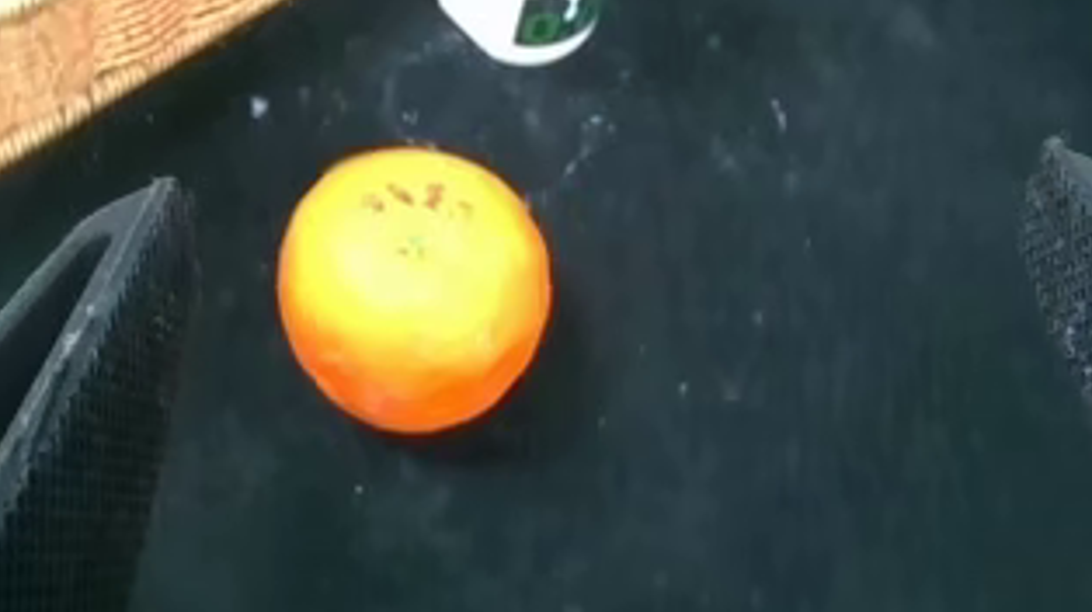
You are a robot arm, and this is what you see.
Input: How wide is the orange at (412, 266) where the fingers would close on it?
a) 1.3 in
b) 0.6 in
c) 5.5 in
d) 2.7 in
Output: d) 2.7 in
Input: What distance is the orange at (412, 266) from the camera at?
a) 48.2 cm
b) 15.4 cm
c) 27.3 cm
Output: c) 27.3 cm
